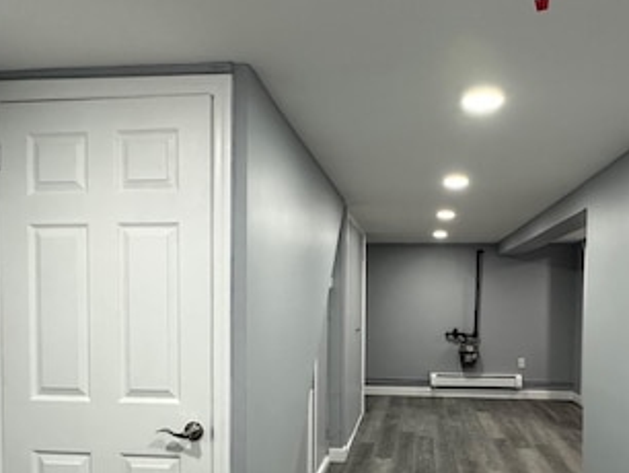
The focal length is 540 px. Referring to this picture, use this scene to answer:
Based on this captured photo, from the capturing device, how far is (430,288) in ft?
25.9

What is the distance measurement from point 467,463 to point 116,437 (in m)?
3.64

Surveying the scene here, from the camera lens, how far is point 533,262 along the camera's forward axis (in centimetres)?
769

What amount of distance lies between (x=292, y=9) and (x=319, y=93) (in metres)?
0.64

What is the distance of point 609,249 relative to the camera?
122 inches

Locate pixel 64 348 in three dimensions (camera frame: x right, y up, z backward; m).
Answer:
(-0.91, -0.43, -2.07)

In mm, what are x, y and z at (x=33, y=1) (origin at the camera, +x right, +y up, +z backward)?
(-754, 626, -1684)

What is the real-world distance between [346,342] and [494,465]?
69.4 inches

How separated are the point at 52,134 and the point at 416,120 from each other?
4.80ft

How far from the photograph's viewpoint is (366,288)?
8076 millimetres

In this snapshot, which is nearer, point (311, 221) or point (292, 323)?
point (292, 323)

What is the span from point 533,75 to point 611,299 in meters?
1.76

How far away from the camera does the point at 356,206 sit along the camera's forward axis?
4892 mm

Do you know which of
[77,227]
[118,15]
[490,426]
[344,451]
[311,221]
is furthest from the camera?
[490,426]

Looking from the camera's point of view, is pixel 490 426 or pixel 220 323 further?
pixel 490 426

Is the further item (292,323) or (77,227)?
(292,323)

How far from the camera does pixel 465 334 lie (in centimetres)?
769

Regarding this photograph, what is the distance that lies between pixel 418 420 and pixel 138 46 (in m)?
5.50

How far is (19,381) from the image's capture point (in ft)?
6.84

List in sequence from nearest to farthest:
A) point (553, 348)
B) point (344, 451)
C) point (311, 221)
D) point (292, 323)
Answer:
point (292, 323)
point (311, 221)
point (344, 451)
point (553, 348)

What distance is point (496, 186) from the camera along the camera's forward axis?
12.7ft

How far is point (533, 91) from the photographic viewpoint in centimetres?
210

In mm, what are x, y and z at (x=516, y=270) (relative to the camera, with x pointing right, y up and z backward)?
(3042, -533, -7711)
